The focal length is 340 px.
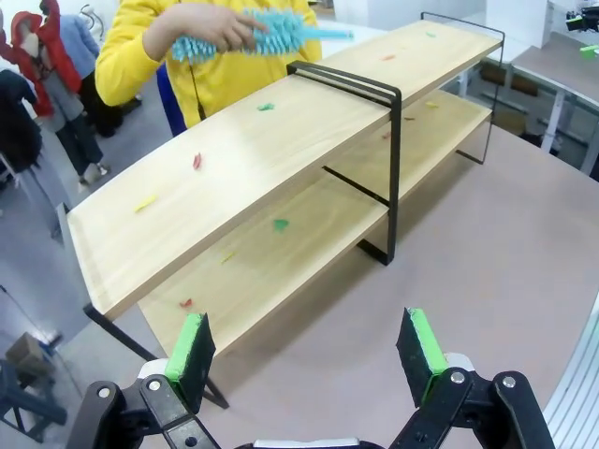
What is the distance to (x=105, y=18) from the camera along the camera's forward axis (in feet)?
9.126

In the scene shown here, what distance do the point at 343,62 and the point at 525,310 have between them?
55.2 centimetres

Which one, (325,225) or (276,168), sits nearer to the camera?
(276,168)

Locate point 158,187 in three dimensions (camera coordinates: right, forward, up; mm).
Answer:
(-164, 368, 49)

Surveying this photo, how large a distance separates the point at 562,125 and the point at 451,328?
223.4cm

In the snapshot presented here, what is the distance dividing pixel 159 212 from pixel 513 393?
0.342m

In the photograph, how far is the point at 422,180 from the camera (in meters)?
0.567

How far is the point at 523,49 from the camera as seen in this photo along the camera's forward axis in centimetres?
147.6

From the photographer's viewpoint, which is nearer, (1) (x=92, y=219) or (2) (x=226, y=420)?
(1) (x=92, y=219)

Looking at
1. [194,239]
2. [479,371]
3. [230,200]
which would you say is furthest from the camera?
[479,371]

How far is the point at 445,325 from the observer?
547 mm

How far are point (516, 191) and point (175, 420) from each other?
2.817ft

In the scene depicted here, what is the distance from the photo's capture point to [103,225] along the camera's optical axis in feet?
1.124

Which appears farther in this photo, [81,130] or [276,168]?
[81,130]

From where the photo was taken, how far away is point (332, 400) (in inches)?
19.76

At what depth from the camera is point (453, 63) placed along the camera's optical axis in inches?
18.50

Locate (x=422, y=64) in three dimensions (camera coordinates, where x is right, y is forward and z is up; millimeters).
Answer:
(194, 471, 263)

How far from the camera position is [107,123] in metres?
2.608

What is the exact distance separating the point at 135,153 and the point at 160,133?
0.285 m

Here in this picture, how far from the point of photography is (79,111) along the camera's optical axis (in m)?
1.929

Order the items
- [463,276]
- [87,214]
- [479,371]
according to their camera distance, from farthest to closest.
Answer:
[463,276] > [479,371] > [87,214]

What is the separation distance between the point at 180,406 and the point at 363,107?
0.398 metres

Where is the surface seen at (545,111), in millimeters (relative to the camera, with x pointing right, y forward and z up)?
(1931, 2069, 930)
